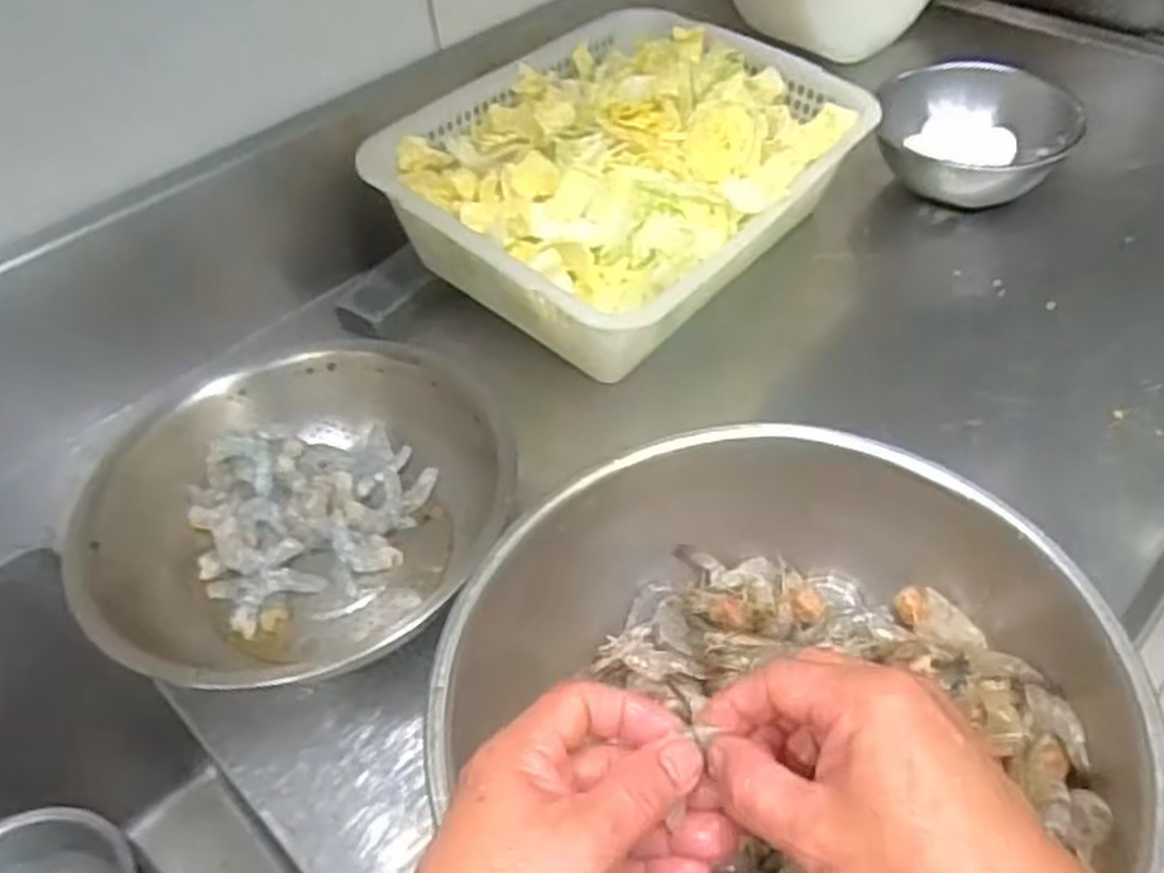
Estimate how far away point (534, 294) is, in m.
0.75
